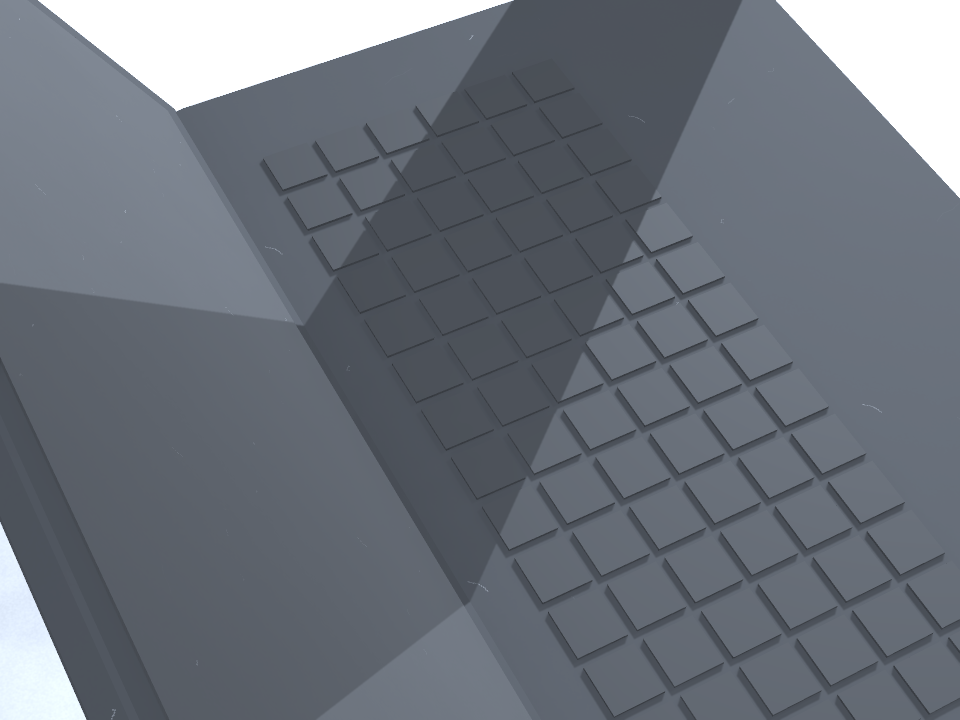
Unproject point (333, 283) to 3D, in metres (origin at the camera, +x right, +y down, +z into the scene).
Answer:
(-0.046, -0.024, 0.532)

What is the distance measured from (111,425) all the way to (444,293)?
0.708 feet

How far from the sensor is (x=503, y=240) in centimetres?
54.7

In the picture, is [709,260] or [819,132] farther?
[819,132]

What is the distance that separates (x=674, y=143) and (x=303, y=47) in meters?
0.141

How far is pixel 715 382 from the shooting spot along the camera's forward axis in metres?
0.516

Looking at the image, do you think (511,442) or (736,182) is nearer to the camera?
(511,442)

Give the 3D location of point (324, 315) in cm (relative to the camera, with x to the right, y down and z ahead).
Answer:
(-4.8, -1.4, 52.4)

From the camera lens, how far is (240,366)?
0.430 meters

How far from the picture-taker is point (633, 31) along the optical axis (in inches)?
24.02

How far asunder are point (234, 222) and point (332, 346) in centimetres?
5.3

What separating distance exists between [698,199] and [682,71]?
61 millimetres

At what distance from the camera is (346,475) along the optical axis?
0.445 m

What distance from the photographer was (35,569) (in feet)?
0.893

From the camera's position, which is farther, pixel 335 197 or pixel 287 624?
pixel 335 197

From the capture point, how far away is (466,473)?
1.611 feet

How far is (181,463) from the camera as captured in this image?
34.5 centimetres
